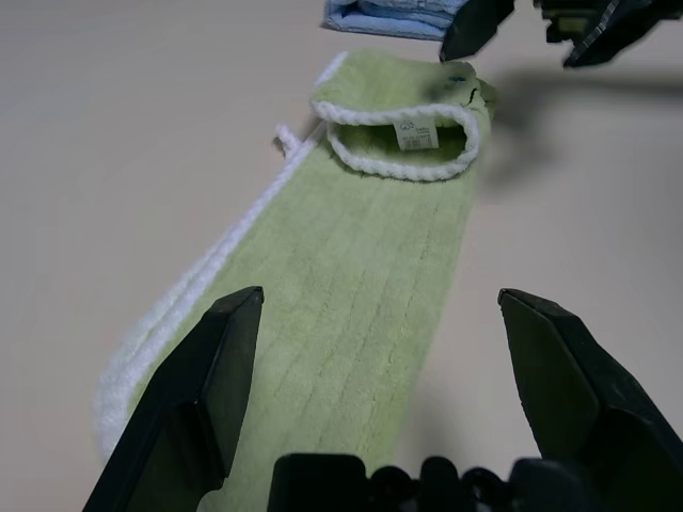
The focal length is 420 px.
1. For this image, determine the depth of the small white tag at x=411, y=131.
279 millimeters
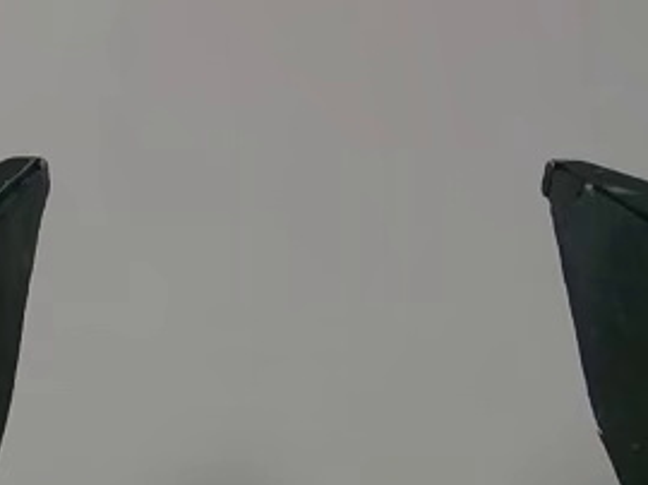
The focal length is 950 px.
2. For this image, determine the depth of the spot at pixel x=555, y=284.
226 millimeters
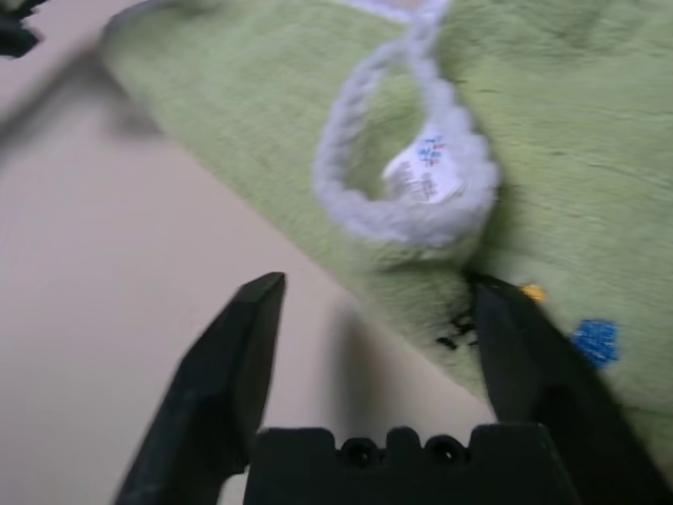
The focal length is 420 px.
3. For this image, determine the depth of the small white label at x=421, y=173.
130 millimeters
